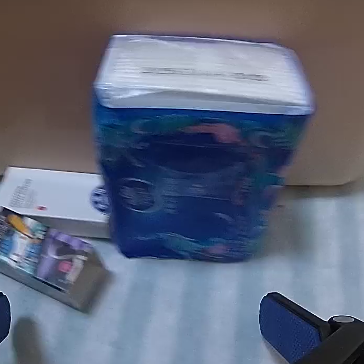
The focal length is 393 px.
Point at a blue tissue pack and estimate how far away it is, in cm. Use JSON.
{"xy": [194, 147], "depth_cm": 12.5}
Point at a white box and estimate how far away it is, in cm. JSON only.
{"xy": [53, 204], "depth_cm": 18.3}
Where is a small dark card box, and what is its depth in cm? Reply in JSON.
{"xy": [43, 257], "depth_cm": 15.6}
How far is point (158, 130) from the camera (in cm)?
12.1
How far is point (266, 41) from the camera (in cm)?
12.8
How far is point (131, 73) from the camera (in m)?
0.117
